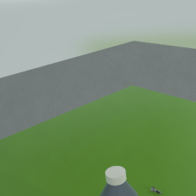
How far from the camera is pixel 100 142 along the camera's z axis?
843 millimetres

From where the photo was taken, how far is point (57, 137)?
90.0 cm

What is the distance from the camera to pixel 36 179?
0.718 m

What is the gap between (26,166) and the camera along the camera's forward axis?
2.542 feet

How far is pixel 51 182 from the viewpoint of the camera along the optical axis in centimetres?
69.8

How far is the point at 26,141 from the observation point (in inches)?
35.39

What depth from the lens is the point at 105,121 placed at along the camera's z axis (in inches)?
37.89

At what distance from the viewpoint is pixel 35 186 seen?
692mm

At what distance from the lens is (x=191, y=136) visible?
81.3 centimetres

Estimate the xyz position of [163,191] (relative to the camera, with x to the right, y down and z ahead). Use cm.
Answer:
(14.0, 19.9, 61.8)
